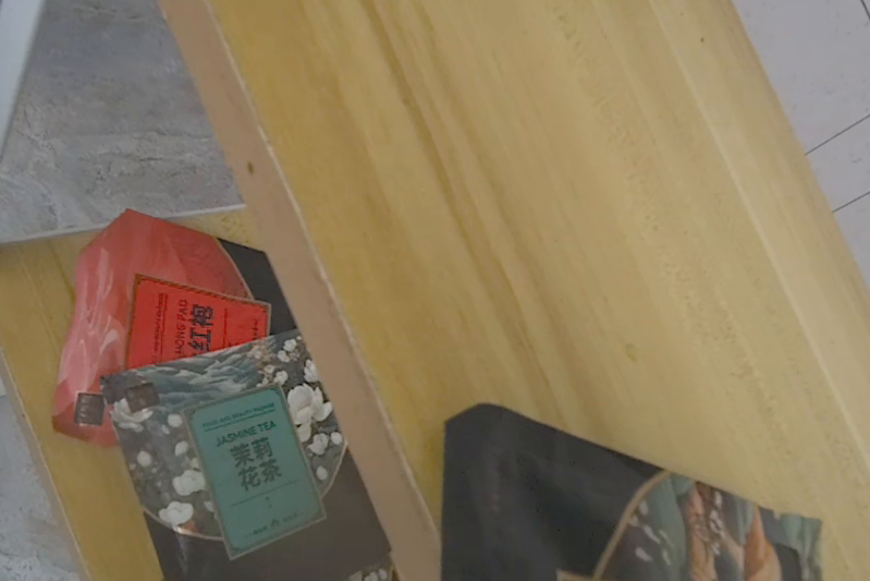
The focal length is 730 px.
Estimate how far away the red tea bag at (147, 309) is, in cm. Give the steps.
Real size ≈ 7.7 cm
Edge pixels: (60, 368), (243, 246)
Size in the image = √((243 − 60)² + (368 − 246)²) = 220 px
Depth = focal length × real size / size in the image = 730 × 7.7 / 220 = 25.6 cm
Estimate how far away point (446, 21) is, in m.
0.142
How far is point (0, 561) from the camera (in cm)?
35.4
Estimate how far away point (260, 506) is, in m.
0.260
